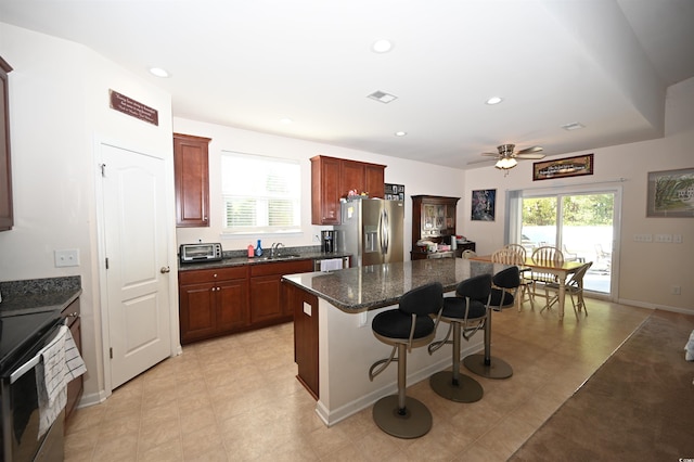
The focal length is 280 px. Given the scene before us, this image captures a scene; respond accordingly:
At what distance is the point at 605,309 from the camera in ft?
14.8

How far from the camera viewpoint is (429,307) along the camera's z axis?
1789mm

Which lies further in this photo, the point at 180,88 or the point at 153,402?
the point at 180,88

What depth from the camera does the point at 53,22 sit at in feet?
6.19

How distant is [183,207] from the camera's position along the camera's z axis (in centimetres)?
336

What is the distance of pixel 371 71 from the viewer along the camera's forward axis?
242 centimetres

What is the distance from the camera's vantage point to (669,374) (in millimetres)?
2381

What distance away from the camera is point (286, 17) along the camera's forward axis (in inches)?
71.5

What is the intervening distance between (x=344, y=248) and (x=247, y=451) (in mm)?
3119

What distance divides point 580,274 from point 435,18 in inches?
164

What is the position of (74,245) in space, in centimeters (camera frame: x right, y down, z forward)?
(-207, 11, 213)

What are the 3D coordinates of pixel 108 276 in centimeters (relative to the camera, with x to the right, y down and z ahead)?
(-198, 37, 233)

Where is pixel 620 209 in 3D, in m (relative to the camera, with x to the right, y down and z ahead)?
(4.72, -0.36, 4.83)

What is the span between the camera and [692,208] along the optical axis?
4.17m

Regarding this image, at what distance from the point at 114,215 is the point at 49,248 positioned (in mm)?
468

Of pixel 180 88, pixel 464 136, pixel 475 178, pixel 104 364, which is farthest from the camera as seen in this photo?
pixel 475 178

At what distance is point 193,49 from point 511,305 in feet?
11.1

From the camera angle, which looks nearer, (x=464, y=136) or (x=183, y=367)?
(x=183, y=367)

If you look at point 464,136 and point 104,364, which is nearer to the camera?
point 104,364

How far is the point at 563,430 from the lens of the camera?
5.88 feet

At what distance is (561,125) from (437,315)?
342 centimetres

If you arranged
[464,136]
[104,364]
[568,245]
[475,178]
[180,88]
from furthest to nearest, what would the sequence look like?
[475,178]
[568,245]
[464,136]
[180,88]
[104,364]

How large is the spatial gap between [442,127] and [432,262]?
1.93 metres
